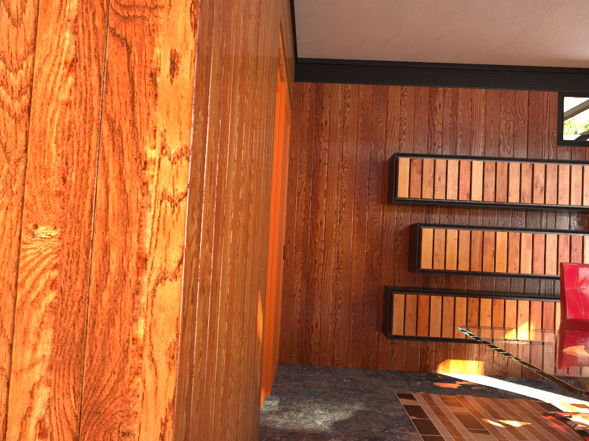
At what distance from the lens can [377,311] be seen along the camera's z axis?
4.22 m

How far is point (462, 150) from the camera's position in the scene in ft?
14.0

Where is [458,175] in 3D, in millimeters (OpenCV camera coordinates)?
(1272, -351, 3966)

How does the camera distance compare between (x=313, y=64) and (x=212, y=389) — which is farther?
(x=313, y=64)

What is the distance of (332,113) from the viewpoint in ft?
14.2

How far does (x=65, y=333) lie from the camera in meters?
0.82

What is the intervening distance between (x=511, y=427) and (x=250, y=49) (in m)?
2.58

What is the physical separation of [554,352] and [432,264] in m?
2.11

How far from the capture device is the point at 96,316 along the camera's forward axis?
825 millimetres

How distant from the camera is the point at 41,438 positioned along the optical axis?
815mm

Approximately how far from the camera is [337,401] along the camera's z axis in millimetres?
3256

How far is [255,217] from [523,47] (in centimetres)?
309

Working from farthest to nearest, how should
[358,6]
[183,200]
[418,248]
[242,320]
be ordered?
[418,248] → [358,6] → [242,320] → [183,200]

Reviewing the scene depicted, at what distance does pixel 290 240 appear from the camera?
427cm

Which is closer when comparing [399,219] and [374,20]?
[374,20]

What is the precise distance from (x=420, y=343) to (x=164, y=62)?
3793 mm

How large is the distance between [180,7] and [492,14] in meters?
3.12

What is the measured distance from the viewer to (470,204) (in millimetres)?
3941

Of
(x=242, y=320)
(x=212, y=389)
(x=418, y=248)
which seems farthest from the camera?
(x=418, y=248)

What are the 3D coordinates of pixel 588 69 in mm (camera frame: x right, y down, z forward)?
(2448, -1257, 4245)

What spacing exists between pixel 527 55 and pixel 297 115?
1886mm

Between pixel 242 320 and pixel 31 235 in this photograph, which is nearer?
pixel 31 235

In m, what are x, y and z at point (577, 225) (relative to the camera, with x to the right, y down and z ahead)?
(2.33, 0.04, 4.20)
